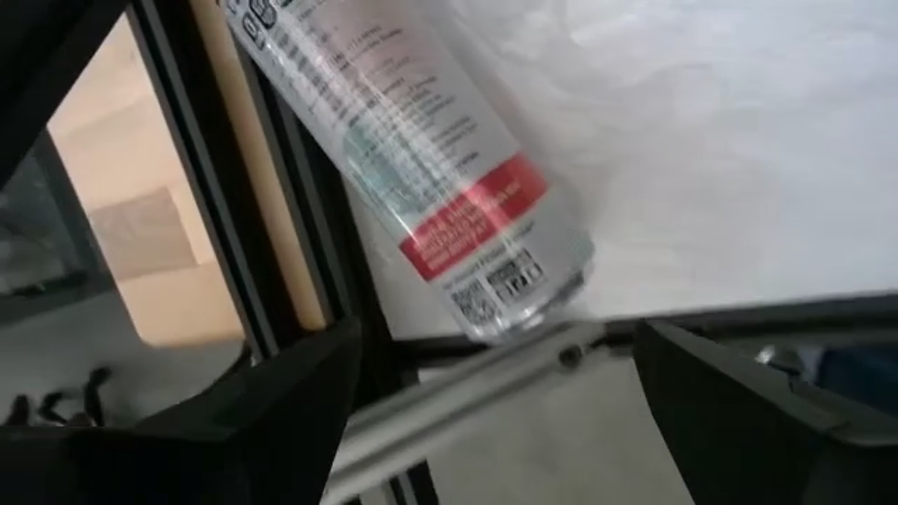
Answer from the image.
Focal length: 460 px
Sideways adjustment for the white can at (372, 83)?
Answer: 0.039 m to the left.
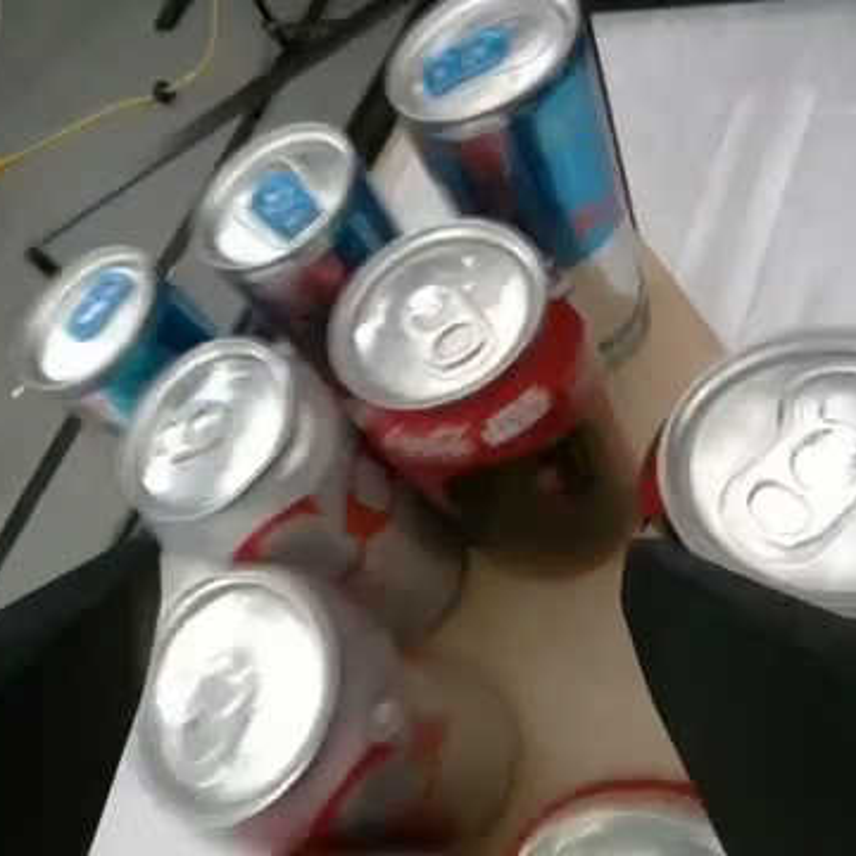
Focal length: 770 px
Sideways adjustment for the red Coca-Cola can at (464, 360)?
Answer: 0.023 m to the right.
